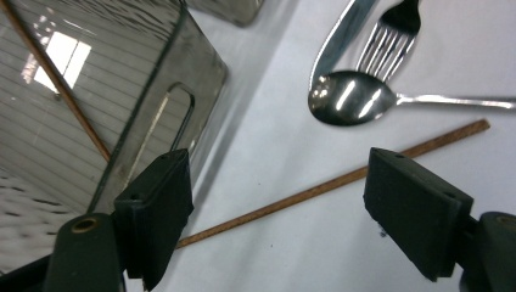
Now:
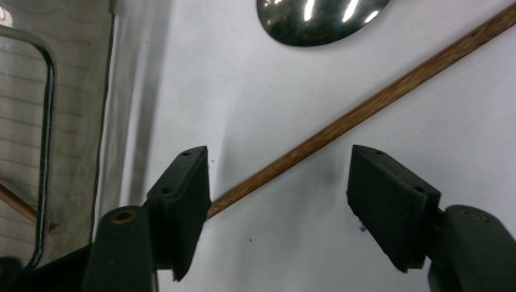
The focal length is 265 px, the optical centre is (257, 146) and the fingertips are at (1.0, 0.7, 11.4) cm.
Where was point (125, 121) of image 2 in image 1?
[210, 146]
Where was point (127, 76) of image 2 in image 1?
[219, 119]
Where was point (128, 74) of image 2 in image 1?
[220, 119]
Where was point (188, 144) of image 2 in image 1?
[245, 169]
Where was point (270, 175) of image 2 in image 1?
[297, 200]
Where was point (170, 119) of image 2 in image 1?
[238, 151]
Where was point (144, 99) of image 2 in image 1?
[225, 135]
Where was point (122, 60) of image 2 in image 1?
[219, 110]
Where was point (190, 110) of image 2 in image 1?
[253, 148]
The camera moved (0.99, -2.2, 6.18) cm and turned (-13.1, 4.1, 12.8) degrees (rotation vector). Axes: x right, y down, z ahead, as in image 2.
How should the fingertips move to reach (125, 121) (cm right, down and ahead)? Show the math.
Same point in image 1: (210, 146)
Lens distortion: small
With the camera's turn undone = (210, 146) rotated by (13.1, -4.1, -12.8) degrees = (183, 98)
Shift in x = 183 − 125 = 58 px
Pixels from centre = 183 − 257 = -74 px
Depth = (focal length × move right − pixels from centre × move ahead) / shift = (265 × 0.99 − (-74) × 6.18) / 58 = (262.35 − (-457.32)) / 58 = 719.67 / 58 = 12.4 cm
Right of the camera = (x − centre x) × depth / focal length = (125 − 257) × 12.4 / 265 = -6.2 cm
Down from the camera = (y − centre y) × depth / focal length = (121 − 146) × 12.4 / 265 = -1.2 cm
Offset = (right, down, depth) − fingertips = (-6.2, -1.2, 12.4) − (1.0, 0.7, 11.4) = (-7.2, -1.9, 1.0) cm
Between the fingers? no
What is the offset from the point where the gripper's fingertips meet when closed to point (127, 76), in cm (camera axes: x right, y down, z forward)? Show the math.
Same point in image 1: (219, 119)
Lens distortion: small
With the camera's turn undone = (219, 119) rotated by (13.1, -4.1, -12.8) degrees = (185, 67)
Shift in x = 185 − 127 = 58 px
Pixels from centre = 185 − 257 = -72 px
Depth = (focal length × move right − pixels from centre × move ahead) / shift = (265 × 0.99 − (-72) × 6.18) / 58 = (262.35 − (-444.96)) / 58 = 707.31 / 58 = 12.2 cm
Right of the camera = (x − centre x) × depth / focal length = (127 − 257) × 12.2 / 265 = -6.0 cm
Down from the camera = (y − centre y) × depth / focal length = (76 − 146) × 12.2 / 265 = -3.2 cm
Offset = (right, down, depth) − fingertips = (-6.0, -3.2, 12.2) − (1.0, 0.7, 11.4) = (-7.0, -3.9, 0.8) cm
Between the fingers? no
